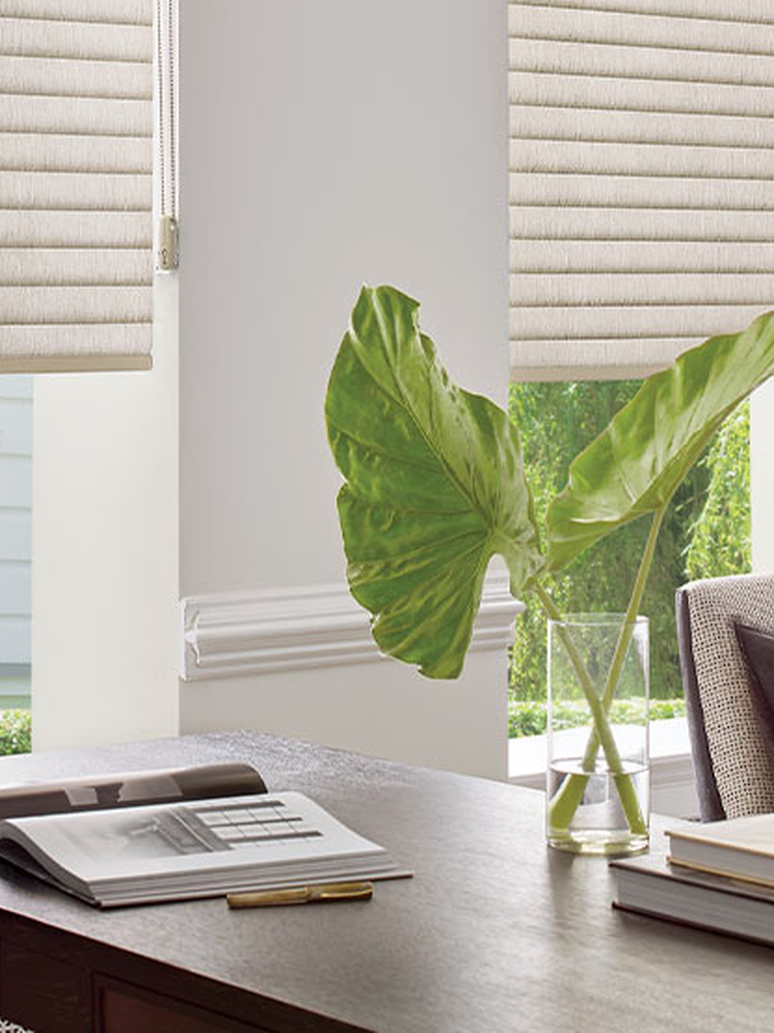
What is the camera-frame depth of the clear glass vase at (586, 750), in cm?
177.6
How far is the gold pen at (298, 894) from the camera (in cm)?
165.0
